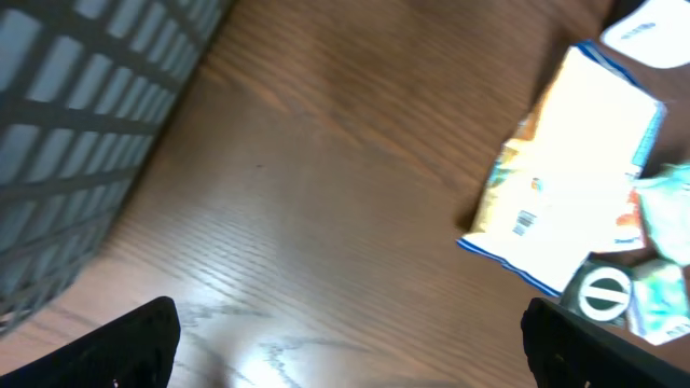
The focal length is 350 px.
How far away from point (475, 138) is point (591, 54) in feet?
0.377

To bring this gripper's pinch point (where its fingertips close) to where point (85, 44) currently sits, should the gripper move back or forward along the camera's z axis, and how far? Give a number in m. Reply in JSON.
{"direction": "forward", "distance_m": 0.045}

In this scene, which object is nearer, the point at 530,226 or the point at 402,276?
the point at 530,226

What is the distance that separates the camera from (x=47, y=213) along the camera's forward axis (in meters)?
0.183

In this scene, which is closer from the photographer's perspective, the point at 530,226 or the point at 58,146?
the point at 58,146

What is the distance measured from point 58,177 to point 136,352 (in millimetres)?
144

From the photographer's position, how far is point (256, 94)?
1.047 ft

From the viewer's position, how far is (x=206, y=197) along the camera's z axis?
321 millimetres

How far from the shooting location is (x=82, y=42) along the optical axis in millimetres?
137

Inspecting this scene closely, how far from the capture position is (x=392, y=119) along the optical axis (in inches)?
13.26

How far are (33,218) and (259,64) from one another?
209 mm

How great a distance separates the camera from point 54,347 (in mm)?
314

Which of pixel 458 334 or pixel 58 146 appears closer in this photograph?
pixel 58 146

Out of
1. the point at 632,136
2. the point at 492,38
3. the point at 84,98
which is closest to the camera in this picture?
the point at 84,98

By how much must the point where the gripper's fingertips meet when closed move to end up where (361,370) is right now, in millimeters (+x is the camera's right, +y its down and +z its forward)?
(14, 144, 258)

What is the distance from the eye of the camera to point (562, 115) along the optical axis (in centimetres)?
31.3

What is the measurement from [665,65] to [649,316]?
25.8 centimetres

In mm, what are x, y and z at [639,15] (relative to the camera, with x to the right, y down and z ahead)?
(261, -161, 310)

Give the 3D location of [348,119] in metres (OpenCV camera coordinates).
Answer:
(0.000, -0.072, 0.332)

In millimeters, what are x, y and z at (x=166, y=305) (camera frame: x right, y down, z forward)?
(-47, 29, 90)

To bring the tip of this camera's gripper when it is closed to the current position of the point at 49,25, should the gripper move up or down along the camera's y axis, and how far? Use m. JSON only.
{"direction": "up", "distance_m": 0.091}

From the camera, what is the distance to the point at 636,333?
14.53 inches

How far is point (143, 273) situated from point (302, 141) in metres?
0.189

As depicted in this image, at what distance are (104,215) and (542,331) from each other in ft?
0.979

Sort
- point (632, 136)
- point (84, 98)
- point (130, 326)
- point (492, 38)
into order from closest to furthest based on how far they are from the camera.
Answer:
point (130, 326), point (84, 98), point (632, 136), point (492, 38)

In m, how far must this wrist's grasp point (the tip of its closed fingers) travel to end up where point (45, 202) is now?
0.173

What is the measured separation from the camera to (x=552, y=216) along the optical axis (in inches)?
12.27
